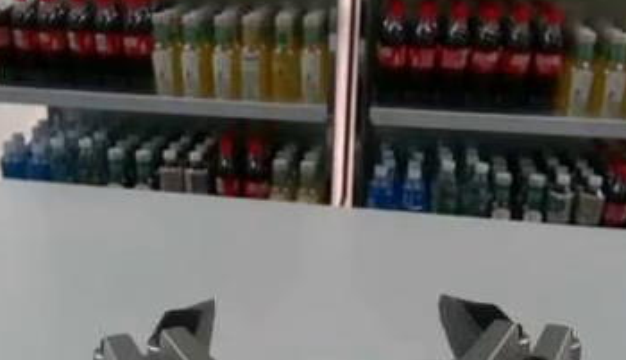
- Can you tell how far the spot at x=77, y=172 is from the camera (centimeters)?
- 160.4 centimeters
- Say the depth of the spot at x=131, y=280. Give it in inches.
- 19.1 inches
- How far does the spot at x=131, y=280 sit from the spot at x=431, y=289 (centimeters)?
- 24.5 centimeters
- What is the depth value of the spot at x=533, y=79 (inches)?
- 54.0 inches
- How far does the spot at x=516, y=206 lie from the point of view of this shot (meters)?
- 1.440 meters
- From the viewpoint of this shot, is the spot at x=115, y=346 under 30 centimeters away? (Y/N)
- Y
